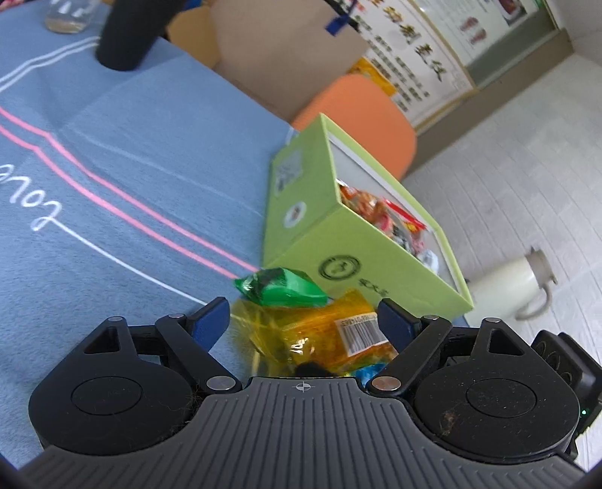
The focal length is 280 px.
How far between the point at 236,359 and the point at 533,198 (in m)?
0.934

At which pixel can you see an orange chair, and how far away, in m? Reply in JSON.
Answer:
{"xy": [361, 113], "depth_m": 0.674}

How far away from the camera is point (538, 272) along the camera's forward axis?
19.35 inches

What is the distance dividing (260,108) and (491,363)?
425mm

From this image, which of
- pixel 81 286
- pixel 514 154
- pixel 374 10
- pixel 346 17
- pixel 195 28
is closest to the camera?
pixel 81 286

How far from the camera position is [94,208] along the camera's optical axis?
14.0cm

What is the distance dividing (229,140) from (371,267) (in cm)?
20.2

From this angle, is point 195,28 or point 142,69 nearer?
point 142,69

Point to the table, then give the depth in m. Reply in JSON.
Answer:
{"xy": [113, 196], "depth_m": 0.155}

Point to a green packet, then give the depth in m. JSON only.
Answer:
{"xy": [282, 290], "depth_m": 0.175}

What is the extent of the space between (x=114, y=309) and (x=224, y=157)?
189 mm

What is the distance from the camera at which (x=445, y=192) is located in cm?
98.5

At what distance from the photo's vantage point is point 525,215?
26.68 inches

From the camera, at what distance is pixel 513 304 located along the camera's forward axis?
0.526 meters

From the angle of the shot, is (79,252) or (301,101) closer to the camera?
(79,252)

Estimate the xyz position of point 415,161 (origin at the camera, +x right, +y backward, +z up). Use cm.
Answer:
(47.7, -115.0, 33.4)

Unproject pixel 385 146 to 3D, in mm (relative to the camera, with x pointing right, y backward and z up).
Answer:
(217, -739, 256)

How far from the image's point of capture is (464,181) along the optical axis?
3.061 feet

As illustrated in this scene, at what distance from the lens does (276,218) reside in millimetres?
246

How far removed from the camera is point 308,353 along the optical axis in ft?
0.522
